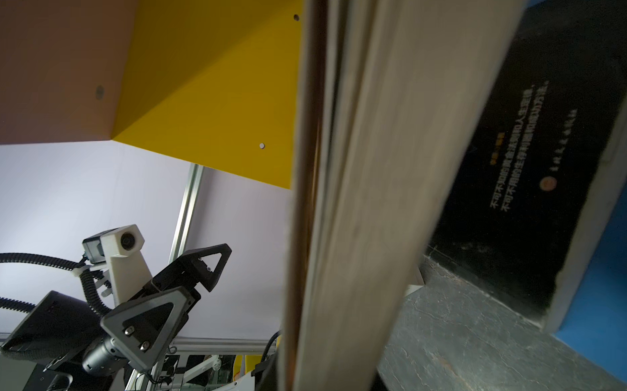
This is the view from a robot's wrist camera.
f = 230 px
Looking at this photo, what's the depth of point 373,350?
6.9 cm
Point 159,60 is how far from point 198,263?
25.4 cm
Depth to point 237,142, please.
24.6 cm
In this picture, how far from the camera is point 226,132?
24.0 cm
Checking: how far is point 159,60 from my camera right now?
20.7 cm
Give the range difference of point 198,263 relative to point 249,136.
9.7 cm
Is point 193,152 more distant from the camera than 10 cm? True or false?
True
Distance, point 226,132 to point 193,152?
3.8 cm
